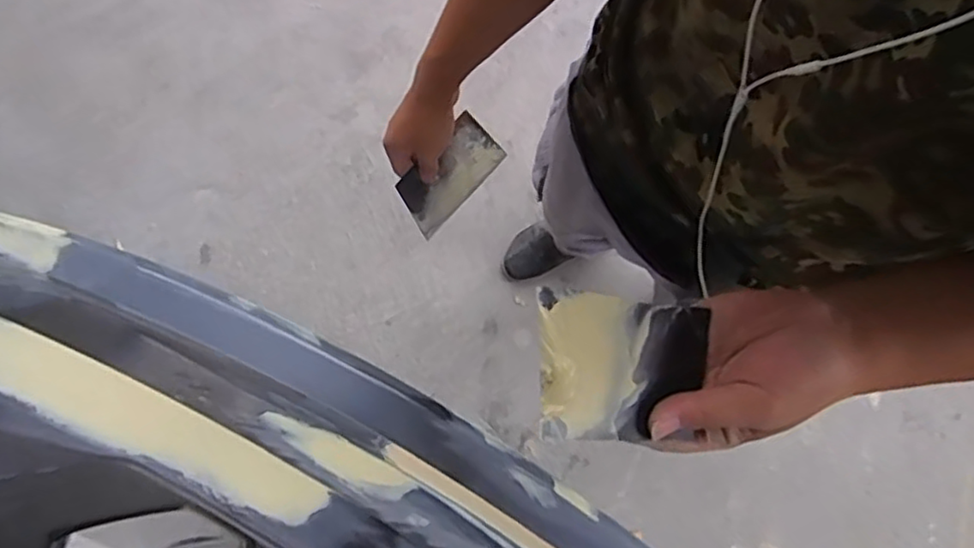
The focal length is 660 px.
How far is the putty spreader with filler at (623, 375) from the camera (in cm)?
34.9
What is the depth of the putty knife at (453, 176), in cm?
73.6
